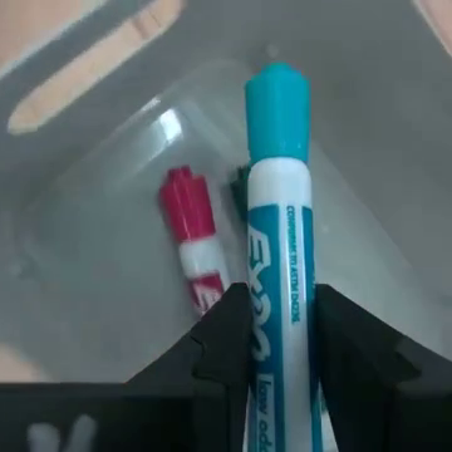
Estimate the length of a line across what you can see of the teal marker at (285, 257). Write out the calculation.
Real size ~ 1.5 cm
Endpoints: (249, 258), (313, 257)
Size in the image = sqrt((313 - 249)**2 + (258 - 257)**2) = 64 px
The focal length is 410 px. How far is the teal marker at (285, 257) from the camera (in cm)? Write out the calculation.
Depth = focal length * real size / size in the image = 410 * 1.5 / 64 = 9.6 cm
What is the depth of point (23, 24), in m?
0.152
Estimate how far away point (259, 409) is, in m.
0.088
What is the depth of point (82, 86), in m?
0.156
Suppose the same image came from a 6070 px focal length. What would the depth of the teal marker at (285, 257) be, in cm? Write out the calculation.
Depth = focal length * real size / size in the image = 6070 * 1.5 / 64 = 142.3 cm
